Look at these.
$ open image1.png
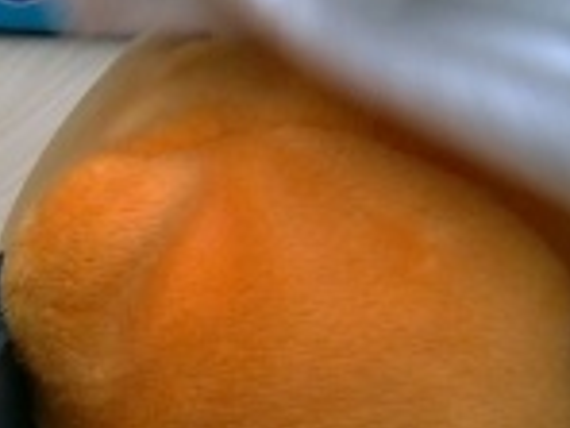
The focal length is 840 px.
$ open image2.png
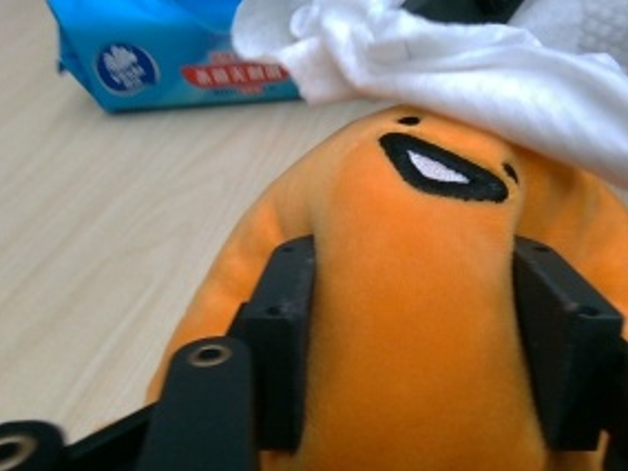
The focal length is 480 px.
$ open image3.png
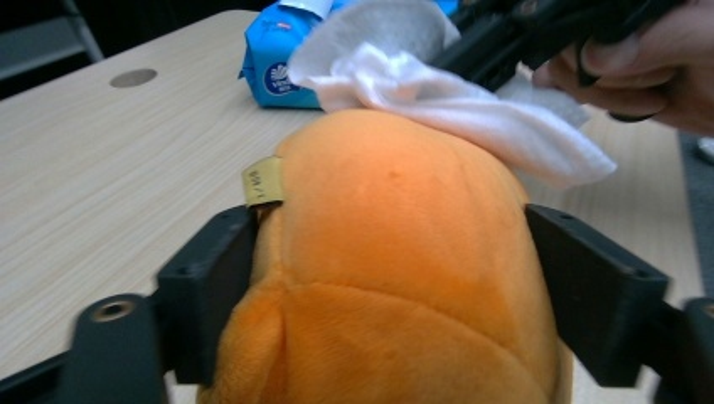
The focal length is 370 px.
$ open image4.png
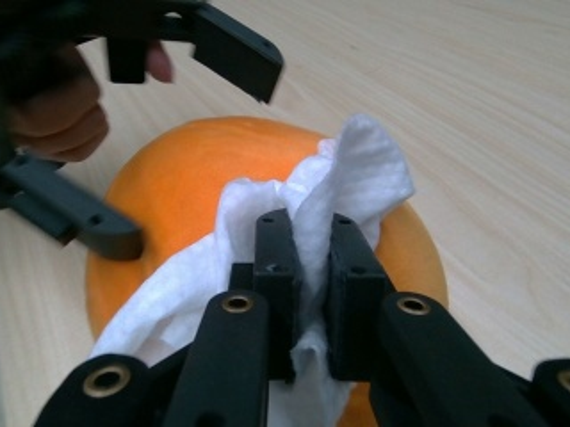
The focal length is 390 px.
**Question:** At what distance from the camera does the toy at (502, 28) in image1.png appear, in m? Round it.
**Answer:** Around 0.08m

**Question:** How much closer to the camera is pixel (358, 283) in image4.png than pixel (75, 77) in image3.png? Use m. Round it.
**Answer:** 0.35m

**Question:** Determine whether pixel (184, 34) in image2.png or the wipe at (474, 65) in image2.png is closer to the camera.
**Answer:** The wipe at (474, 65) in image2.png

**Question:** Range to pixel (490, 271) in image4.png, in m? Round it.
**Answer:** Around 0.20m

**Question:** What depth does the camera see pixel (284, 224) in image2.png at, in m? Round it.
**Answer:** Around 0.12m

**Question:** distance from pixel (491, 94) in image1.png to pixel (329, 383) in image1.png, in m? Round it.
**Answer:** Around 0.03m

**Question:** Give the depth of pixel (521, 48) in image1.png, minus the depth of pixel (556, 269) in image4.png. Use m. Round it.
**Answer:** -0.12m

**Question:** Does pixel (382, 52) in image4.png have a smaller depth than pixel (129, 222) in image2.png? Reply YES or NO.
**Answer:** NO

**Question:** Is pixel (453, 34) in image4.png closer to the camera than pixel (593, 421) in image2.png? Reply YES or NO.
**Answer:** NO

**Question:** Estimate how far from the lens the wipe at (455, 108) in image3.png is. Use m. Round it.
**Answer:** Around 0.11m

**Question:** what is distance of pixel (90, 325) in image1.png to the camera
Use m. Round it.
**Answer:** Around 0.07m

